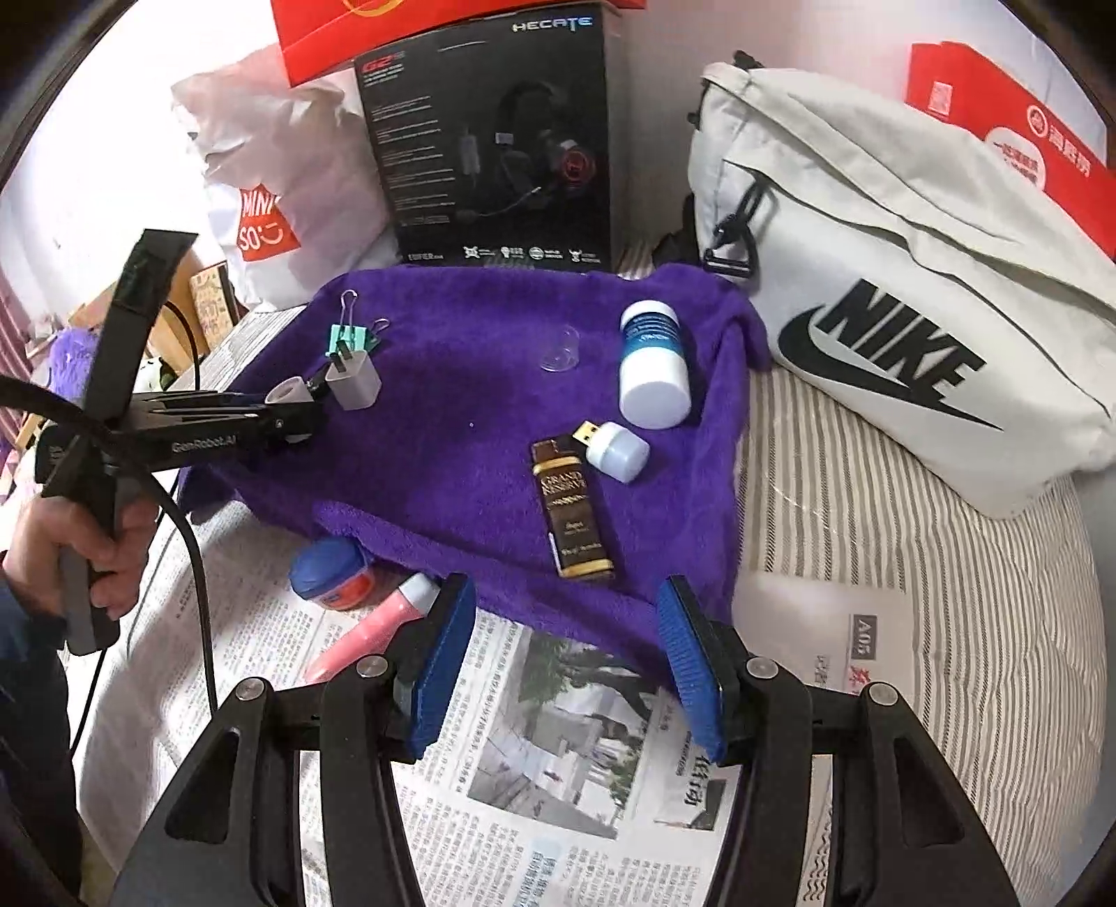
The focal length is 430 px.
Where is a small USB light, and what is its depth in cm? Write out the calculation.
Position in the image: (618, 451)
Edges: (597, 468), (624, 427)
Span in pixels = √((624 − 597)² + (468 − 427)²) = 49 px
Actual span ≈ 2.3 cm
Distance = focal length × actual span ÷ span in pixels = 430 × 2.3 ÷ 49 = 20.2 cm
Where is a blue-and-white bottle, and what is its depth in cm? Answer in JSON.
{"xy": [653, 367], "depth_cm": 20.3}
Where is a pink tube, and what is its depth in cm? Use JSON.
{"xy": [377, 625], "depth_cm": 16.0}
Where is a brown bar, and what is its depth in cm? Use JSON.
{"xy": [572, 510], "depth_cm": 18.9}
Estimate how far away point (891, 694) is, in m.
0.06
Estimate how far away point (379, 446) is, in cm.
23.4
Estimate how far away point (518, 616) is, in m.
0.17
